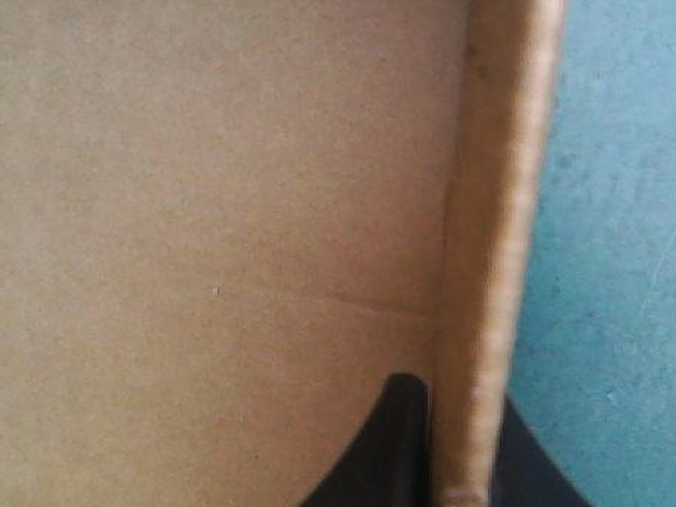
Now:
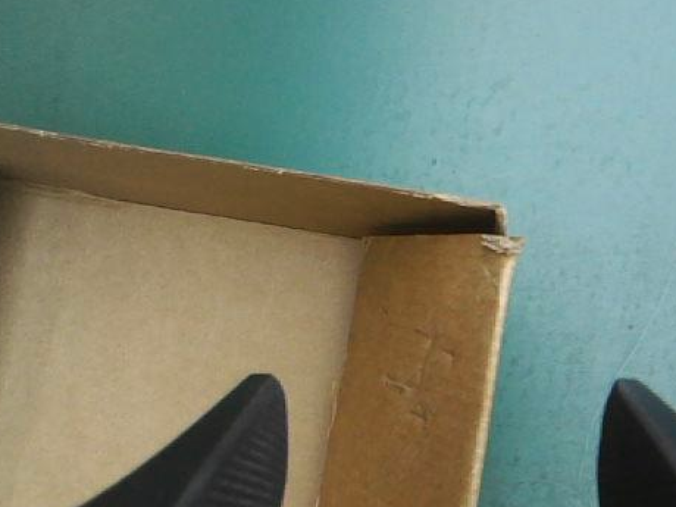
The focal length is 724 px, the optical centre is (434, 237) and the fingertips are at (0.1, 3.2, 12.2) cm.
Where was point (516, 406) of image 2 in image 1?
[561, 222]
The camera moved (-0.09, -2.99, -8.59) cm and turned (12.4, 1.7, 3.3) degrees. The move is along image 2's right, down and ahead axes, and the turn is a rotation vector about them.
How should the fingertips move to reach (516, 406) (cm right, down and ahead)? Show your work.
Same point in image 1: (561, 222)
Lens distortion: small
Corrected for the turn = (561, 222) rotated by (-12.4, -1.7, -3.3) degrees = (544, 373)
Shift in y = 373 − 406 = -33 px
Pixels from centre = 373 − 237 = 136 px
Depth = (focal length × move down − pixels from centre × move ahead) / shift = (724 × (-2.99) − 136 × (-8.59)) / (-33) = (-2164.76 − (-1168.24)) / (-33) = -996.52 / (-33) = 30.2 cm
Right of the camera = (x − centre x) × depth / focal length = (516 − 434) × 30.2 / 724 = 3.4 cm
Down from the camera = (y − centre y) × depth / focal length = (406 − 237) × 30.2 / 724 = 7.0 cm
Offset = (right, down, depth) − fingertips = (3.4, 7.0, 30.2) − (0.1, 3.2, 12.2) = (3.3, 3.8, 18.0) cm
Would the fingertips close on that exact spot? no
